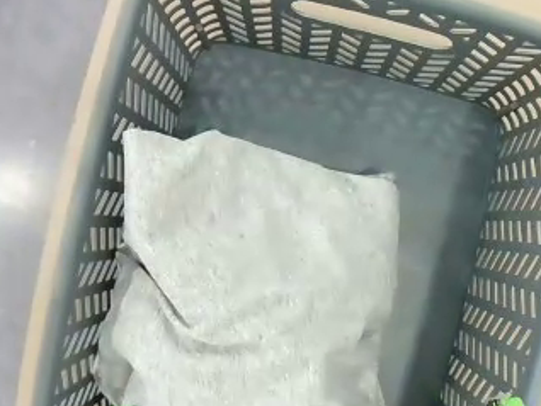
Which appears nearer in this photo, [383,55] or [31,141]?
[383,55]

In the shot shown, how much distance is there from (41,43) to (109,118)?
3.816ft

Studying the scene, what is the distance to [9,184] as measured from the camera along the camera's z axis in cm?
128.5

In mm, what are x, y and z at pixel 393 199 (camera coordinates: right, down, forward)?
(70, -2, 345)

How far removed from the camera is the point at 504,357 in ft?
0.946

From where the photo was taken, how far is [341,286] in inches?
11.34

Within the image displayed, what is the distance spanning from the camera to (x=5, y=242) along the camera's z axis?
1.282m

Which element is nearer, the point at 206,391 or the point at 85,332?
the point at 206,391

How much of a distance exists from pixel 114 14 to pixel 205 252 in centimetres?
21.1

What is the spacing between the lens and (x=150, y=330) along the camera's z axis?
26.4cm

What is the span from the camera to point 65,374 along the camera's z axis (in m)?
0.275

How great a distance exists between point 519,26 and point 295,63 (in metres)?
0.156

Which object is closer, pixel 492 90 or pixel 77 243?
pixel 77 243

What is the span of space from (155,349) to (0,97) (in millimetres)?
1214

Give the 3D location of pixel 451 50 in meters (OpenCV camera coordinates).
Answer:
(0.093, -0.080, 0.302)

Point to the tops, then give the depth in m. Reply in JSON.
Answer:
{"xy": [254, 320], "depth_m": 0.256}

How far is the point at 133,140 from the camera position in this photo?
25.8 centimetres

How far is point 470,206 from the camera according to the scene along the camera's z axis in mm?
373
